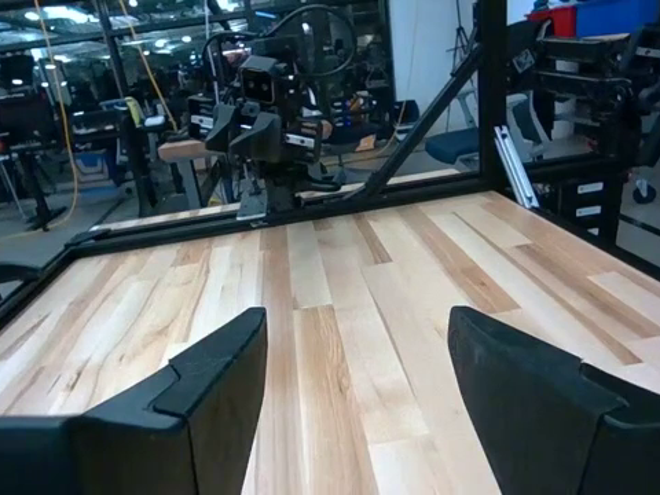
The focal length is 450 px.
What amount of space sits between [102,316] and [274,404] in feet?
0.939

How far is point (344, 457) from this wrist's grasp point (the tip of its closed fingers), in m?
0.221

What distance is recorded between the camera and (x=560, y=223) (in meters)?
0.587

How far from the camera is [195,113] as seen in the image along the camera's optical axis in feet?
1.875

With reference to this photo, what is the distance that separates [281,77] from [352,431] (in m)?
0.421

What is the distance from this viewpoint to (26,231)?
358.8cm

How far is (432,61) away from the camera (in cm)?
414.6

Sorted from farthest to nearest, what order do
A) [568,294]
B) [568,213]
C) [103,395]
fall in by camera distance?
[568,213]
[568,294]
[103,395]

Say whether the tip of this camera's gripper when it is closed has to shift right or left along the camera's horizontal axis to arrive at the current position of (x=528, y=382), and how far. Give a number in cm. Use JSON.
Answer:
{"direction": "right", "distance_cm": 2.6}

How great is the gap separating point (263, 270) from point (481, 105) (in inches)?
18.34

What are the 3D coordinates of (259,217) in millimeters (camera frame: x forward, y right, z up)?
(742, -119, 49)

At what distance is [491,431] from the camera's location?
0.087 metres

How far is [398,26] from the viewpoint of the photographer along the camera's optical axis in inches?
158.96

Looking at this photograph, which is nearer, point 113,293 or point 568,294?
point 568,294

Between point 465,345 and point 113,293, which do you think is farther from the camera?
point 113,293

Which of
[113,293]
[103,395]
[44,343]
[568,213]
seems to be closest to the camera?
[103,395]

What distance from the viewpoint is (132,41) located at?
327.2 centimetres

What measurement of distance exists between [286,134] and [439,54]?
406.1 cm

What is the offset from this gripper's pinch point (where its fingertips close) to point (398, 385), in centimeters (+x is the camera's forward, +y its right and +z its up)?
(24.3, 4.7, -8.9)

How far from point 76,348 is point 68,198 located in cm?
415.7

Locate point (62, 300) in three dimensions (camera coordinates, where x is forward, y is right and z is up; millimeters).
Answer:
(577, -356, -70)

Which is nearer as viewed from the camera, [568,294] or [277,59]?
[568,294]

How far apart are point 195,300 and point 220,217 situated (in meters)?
0.280

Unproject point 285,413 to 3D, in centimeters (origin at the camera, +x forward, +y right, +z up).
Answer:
(33.9, -3.5, -12.7)

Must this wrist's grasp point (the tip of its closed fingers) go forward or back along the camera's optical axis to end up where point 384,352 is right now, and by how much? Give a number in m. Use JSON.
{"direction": "forward", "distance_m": 0.281}

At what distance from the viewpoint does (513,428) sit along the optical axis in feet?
0.258

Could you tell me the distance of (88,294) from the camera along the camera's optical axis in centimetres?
58.0
